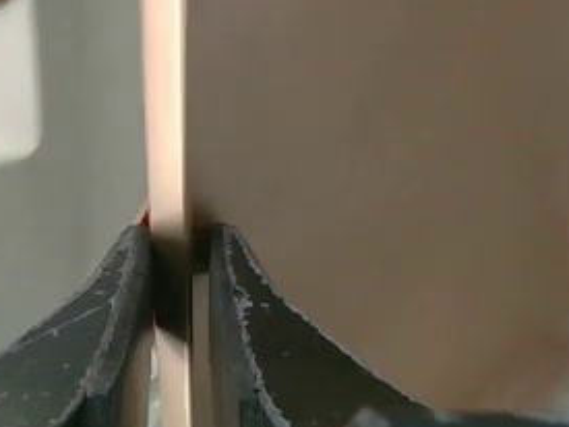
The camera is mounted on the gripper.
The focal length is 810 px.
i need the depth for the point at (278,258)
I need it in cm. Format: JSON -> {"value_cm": 16.9}
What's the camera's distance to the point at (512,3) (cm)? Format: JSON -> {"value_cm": 19.3}
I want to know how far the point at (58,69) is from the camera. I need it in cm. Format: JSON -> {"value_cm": 65.7}
